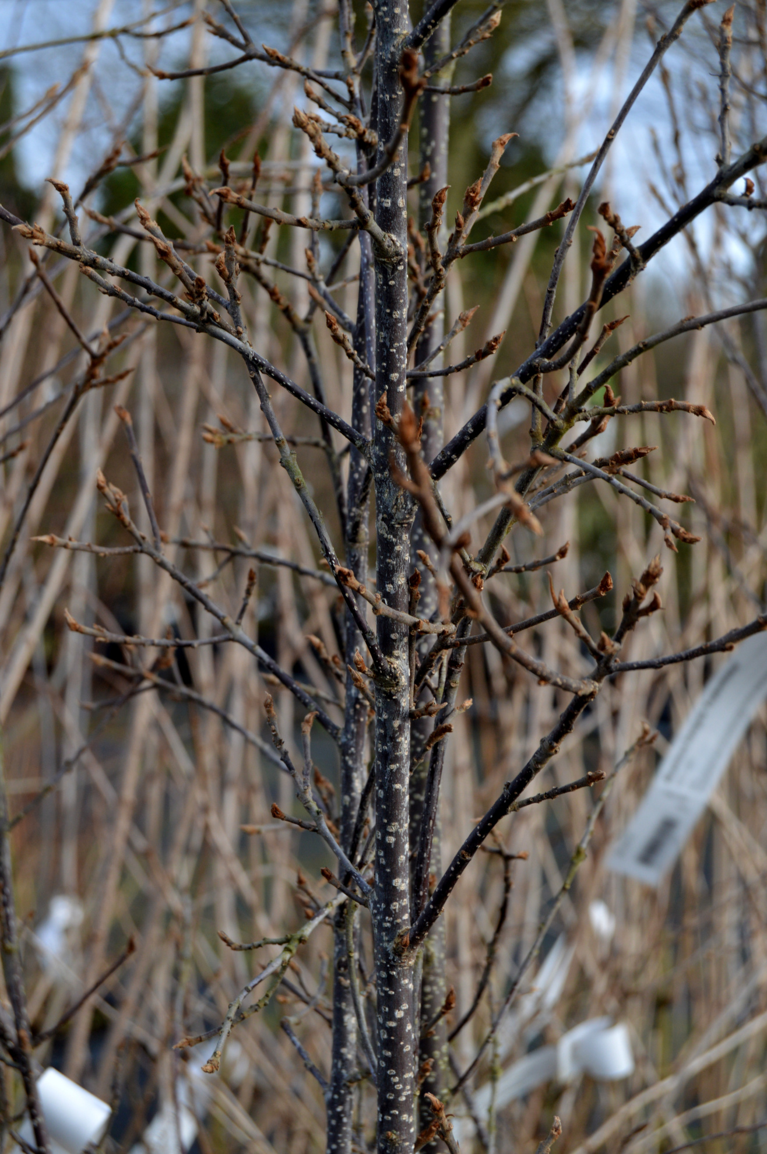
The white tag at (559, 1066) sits 0.602 m from the camera.
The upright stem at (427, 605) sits 0.417 m from the camera.
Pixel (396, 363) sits 0.324 m from the camera.
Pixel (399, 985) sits 0.328 m from the camera.
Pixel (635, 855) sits 0.517 m from the camera.
